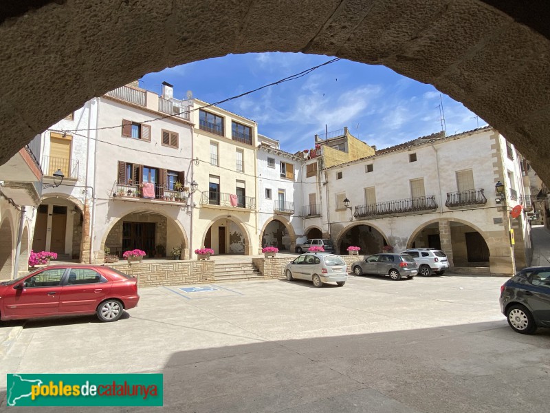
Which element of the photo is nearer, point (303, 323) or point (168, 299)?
point (303, 323)

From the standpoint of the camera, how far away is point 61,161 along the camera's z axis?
54.5 ft

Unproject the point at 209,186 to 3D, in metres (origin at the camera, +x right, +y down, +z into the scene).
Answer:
(-4.79, -1.48, 23.20)

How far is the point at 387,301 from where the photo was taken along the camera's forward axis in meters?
10.7

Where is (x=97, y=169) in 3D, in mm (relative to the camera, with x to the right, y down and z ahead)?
(-9915, -2060, 17812)

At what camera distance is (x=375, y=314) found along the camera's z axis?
8.62 m

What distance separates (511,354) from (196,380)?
5019 millimetres

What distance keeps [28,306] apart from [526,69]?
30.5 ft

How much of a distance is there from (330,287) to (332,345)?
352 inches

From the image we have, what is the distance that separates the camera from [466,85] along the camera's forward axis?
177 centimetres

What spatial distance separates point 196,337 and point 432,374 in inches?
170

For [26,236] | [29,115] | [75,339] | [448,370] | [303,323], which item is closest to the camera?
[29,115]

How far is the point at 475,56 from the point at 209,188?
22.3 m

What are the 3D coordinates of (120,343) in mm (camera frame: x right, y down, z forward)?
(-2937, 2610, 6051)

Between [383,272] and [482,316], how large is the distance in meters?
9.52

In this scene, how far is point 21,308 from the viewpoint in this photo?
7.12m

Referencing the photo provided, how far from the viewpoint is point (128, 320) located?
26.4ft

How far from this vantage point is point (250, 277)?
17391 millimetres

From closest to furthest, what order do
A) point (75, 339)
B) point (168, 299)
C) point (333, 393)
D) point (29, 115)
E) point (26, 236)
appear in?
point (29, 115), point (333, 393), point (75, 339), point (168, 299), point (26, 236)

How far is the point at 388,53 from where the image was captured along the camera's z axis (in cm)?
175

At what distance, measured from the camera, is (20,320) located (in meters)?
7.91

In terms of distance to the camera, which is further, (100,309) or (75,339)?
(100,309)

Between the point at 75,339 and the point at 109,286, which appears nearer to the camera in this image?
the point at 75,339
